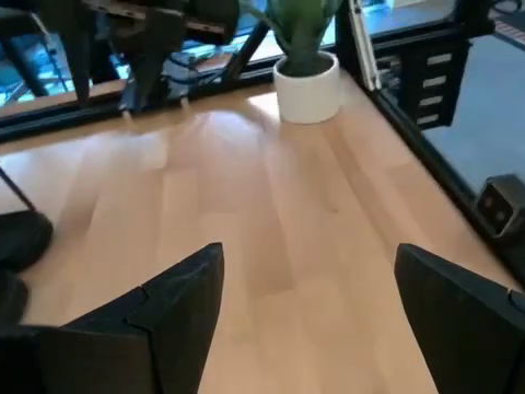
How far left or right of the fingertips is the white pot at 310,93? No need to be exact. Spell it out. right four centimetres
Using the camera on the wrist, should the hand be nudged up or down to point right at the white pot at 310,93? up
